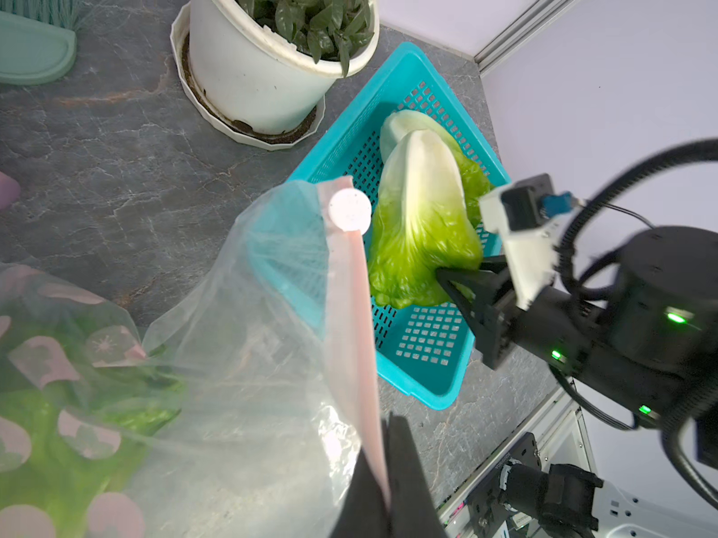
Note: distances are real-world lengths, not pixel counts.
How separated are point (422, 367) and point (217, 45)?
1.165 feet

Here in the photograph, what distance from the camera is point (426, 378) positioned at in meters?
0.341

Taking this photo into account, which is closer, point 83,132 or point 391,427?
point 391,427

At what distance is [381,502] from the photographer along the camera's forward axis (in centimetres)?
6.5

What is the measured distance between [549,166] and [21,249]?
2.606ft

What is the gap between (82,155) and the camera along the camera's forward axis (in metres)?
0.276

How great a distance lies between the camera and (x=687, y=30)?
442mm

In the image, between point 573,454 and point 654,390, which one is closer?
point 654,390

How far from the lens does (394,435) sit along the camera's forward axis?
0.083 metres

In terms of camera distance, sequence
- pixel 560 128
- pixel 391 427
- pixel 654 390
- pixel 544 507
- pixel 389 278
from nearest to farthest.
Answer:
1. pixel 391 427
2. pixel 654 390
3. pixel 389 278
4. pixel 544 507
5. pixel 560 128

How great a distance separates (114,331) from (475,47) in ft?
2.630

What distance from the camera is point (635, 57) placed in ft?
1.621

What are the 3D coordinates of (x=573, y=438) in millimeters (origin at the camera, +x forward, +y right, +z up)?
(642, 477, -351)

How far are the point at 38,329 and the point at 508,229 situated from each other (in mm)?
336

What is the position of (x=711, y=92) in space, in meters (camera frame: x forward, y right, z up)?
(0.432, 0.554, 0.260)

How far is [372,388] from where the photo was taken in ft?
0.266

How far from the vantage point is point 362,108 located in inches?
12.53
